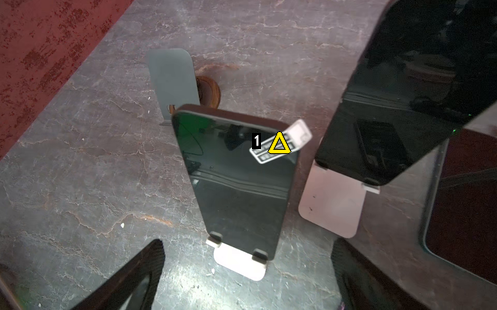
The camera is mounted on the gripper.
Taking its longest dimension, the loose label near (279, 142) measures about 3.0 cm.
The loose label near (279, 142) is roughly 1.0 cm across.
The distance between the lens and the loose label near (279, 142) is 7.8 cm.
